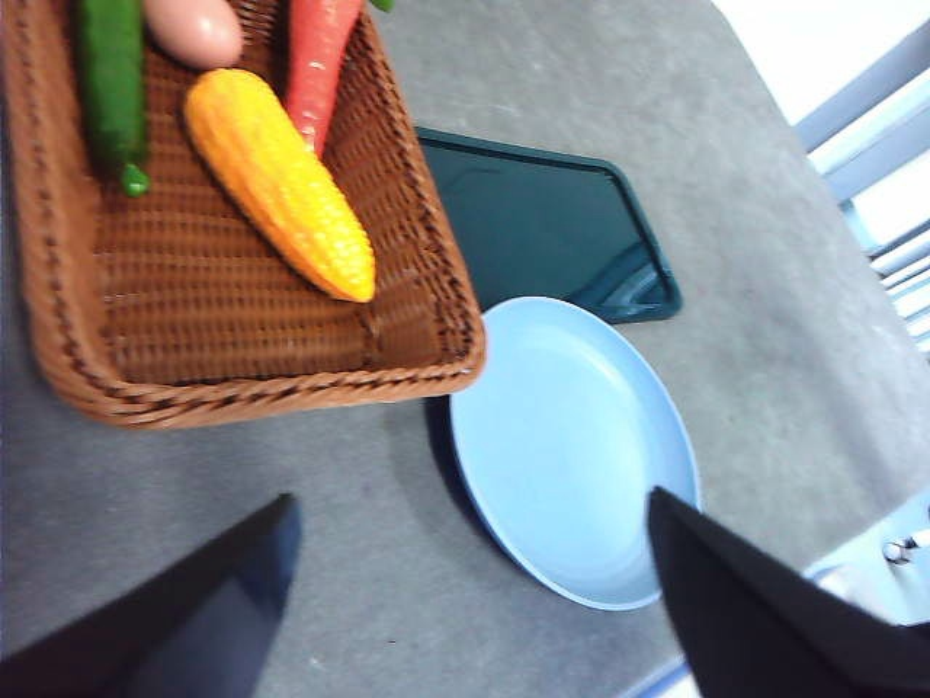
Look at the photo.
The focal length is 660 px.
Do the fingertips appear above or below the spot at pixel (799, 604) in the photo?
above
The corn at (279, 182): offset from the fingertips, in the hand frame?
left by 9.8 cm, up by 3.4 cm, forward by 23.0 cm
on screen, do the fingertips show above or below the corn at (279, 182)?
below
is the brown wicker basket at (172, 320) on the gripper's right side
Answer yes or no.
no
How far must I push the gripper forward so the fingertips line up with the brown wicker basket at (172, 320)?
around 18.8 cm
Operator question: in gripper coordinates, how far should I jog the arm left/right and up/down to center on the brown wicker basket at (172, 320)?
left by 14.2 cm, down by 2.4 cm
